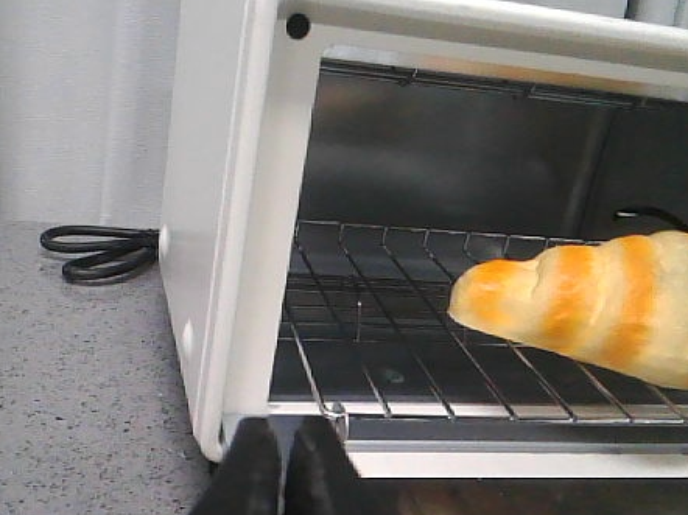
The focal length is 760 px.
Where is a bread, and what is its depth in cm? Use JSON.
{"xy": [654, 308], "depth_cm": 28.1}
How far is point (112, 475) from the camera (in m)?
0.319
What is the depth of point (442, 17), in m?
0.247
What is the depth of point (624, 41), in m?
0.265
